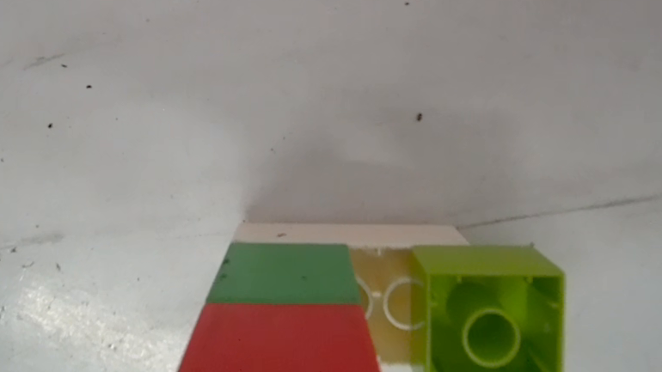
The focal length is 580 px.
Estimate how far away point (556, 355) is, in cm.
13.5
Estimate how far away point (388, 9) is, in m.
0.170
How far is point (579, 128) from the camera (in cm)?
17.0
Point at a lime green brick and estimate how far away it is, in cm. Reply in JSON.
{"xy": [490, 294], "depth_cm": 13.7}
